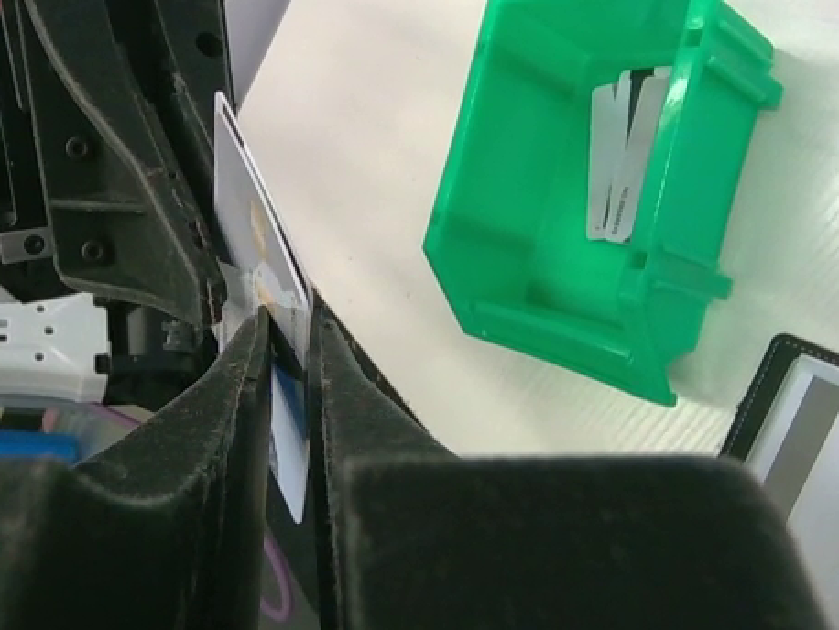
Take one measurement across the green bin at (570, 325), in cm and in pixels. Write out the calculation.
True span ≈ 12.8 cm
Edge pixels: (461, 117), (733, 190)
Apparent span = √((733 - 461)² + (190 - 117)²) = 282 px
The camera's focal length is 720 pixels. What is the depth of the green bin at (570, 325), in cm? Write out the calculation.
Distance = focal length × true span / apparent span = 720 × 12.8 / 282 = 32.7 cm
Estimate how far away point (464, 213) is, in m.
0.370
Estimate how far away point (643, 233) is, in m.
0.278
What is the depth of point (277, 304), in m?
0.148
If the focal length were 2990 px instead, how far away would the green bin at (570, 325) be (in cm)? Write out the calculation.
Distance = focal length × true span / apparent span = 2990 × 12.8 / 282 = 135.7 cm
